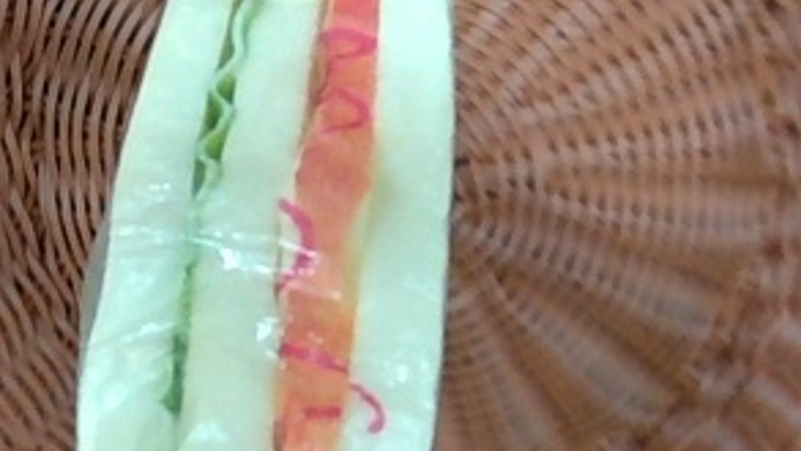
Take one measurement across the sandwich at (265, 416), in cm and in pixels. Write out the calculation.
Physical size ≈ 4.9 cm
Opposite edges: (77, 402), (434, 429)
Size in the image = sqrt((434 - 77)^2 + (429 - 402)^2) = 358 px
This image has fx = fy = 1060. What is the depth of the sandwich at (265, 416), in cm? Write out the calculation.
Distance = focal length * physical size / size in the image = 1060 * 4.9 / 358 = 14.5 cm
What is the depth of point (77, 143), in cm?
31.1
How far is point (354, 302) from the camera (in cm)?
15.1
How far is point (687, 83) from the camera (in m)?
0.289
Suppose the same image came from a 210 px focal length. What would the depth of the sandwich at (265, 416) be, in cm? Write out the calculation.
Distance = focal length * physical size / size in the image = 210 * 4.9 / 358 = 2.9 cm
